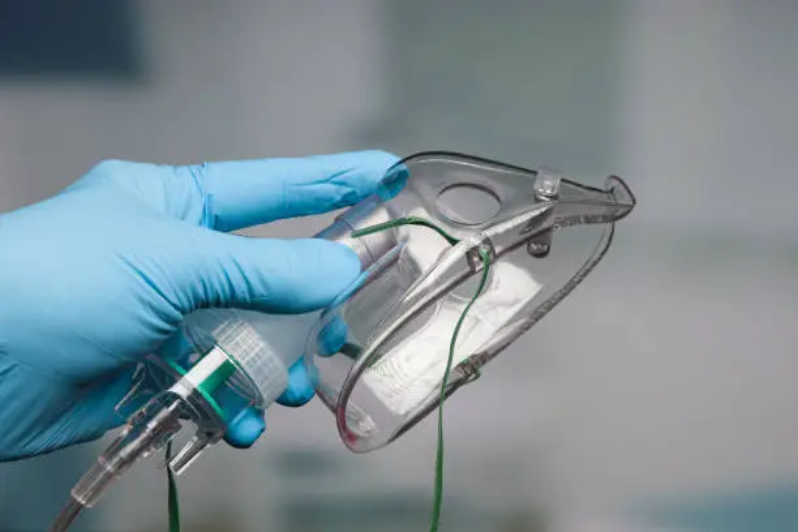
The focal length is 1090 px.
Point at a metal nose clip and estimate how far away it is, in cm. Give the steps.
Pixel: (544, 194)
Edges: (539, 257), (548, 168)
Size in the image = √((548 − 539)² + (257 − 168)²) = 89 px
True size ≈ 3.0 cm
Depth = focal length × true size / size in the image = 1090 × 3.0 / 89 = 36.7 cm
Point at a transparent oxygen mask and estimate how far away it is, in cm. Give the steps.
Pixel: (443, 278)
Edges: (321, 398), (613, 176)
Size in the image = √((613 − 321)² + (398 − 176)²) = 367 px
True size ≈ 12.3 cm
Depth = focal length × true size / size in the image = 1090 × 12.3 / 367 = 36.5 cm
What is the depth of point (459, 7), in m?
0.47
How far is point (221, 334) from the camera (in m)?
0.35
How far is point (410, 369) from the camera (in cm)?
36.6
